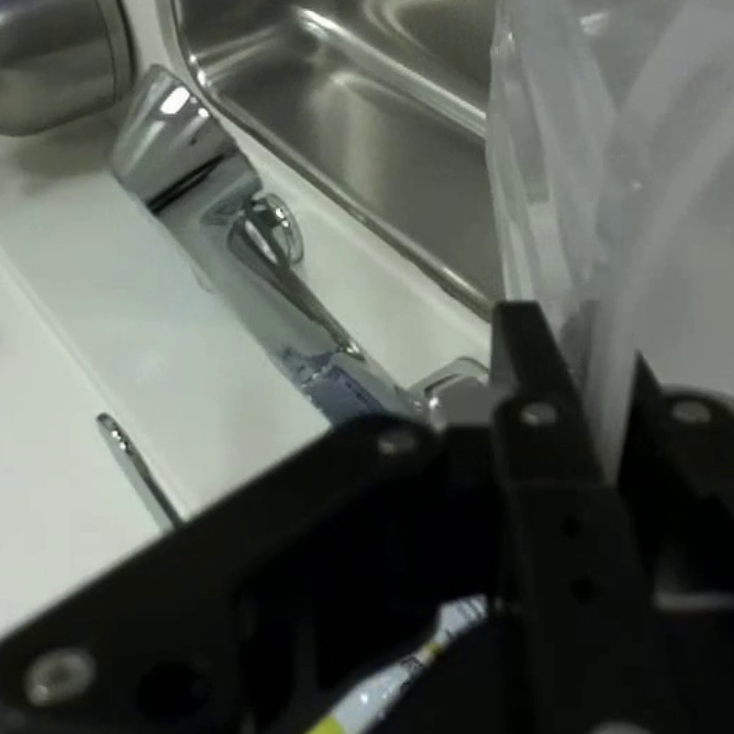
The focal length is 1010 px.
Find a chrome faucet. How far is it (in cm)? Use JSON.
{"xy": [181, 164], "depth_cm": 34.7}
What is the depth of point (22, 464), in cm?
61.6
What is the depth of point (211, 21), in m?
0.77
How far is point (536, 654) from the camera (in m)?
0.08
